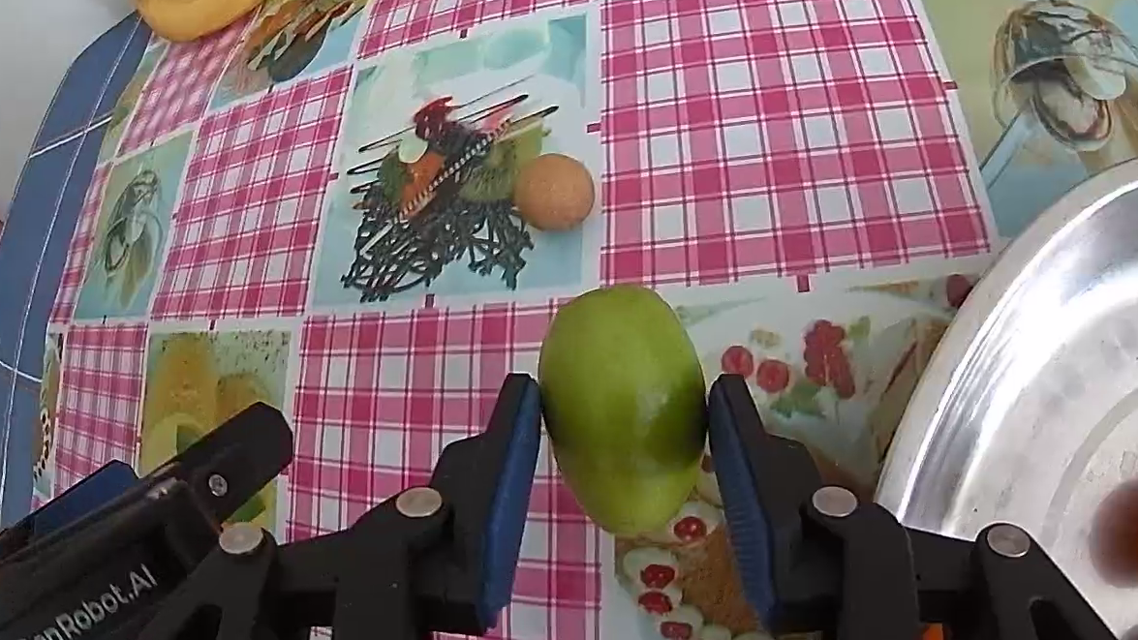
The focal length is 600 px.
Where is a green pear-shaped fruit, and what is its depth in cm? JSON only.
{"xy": [623, 392], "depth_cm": 10.3}
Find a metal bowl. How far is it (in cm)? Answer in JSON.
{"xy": [1048, 370], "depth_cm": 13.6}
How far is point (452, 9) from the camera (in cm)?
25.4
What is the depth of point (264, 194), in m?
0.246
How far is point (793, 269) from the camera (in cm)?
17.1
